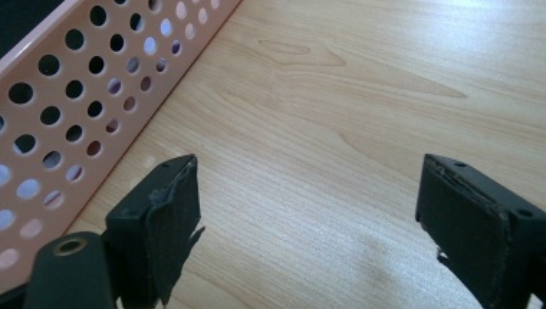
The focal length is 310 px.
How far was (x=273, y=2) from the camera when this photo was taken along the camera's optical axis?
23.1 cm

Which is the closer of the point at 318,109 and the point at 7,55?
the point at 7,55

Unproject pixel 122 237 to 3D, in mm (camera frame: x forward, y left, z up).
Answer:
(65, 31, -17)

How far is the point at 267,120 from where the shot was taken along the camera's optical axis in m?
0.184

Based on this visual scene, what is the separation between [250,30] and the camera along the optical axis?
220mm

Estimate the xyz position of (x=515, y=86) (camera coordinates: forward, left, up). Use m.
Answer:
(0.174, -0.139, 0.039)

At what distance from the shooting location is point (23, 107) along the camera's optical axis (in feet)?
0.400

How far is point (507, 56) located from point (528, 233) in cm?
17.1

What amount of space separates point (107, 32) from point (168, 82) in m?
0.055

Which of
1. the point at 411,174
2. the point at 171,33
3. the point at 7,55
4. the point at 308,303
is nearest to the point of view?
the point at 7,55

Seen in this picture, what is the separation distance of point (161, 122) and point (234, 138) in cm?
4.9

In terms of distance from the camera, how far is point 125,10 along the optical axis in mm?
147

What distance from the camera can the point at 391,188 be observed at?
0.513ft

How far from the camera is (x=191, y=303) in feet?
0.474

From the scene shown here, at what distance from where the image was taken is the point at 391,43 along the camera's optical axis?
19.9 centimetres

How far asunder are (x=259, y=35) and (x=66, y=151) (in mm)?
138

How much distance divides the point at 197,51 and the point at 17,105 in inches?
4.41

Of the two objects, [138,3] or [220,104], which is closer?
[138,3]

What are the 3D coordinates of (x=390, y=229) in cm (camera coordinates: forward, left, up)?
(14.8, -5.6, -3.6)

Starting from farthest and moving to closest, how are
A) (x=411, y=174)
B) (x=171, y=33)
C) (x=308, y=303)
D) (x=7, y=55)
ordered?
(x=171, y=33) > (x=411, y=174) > (x=308, y=303) > (x=7, y=55)

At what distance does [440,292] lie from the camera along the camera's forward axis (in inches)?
5.24

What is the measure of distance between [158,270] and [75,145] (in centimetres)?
11.1

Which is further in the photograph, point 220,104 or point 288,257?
point 220,104
